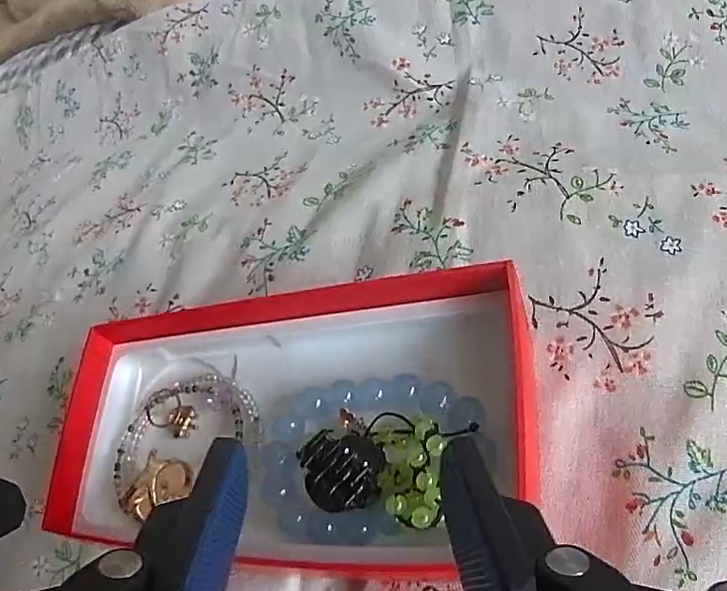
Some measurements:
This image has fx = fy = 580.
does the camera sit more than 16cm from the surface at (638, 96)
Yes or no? Yes.
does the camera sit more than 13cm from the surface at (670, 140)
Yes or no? Yes.
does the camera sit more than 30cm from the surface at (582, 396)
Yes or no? No.
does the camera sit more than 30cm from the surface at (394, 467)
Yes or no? No.
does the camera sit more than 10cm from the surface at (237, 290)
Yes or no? Yes.
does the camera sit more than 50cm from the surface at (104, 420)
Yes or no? No.
